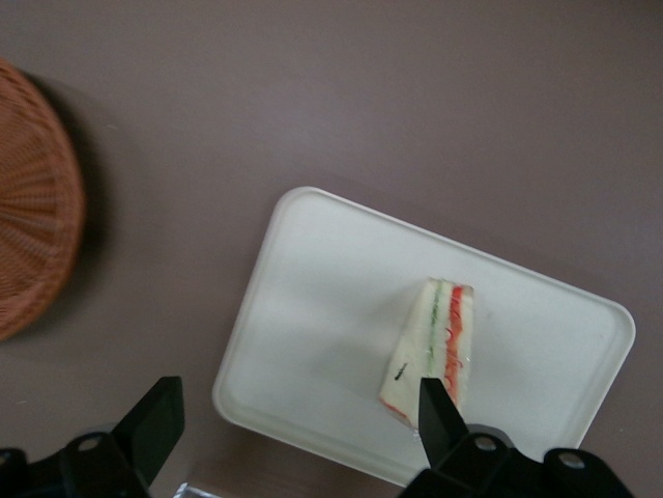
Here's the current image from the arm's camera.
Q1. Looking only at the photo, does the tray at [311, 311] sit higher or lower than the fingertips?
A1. higher

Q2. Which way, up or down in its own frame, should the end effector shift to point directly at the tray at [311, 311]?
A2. down

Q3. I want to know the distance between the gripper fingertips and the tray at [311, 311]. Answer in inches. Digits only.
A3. 10.0

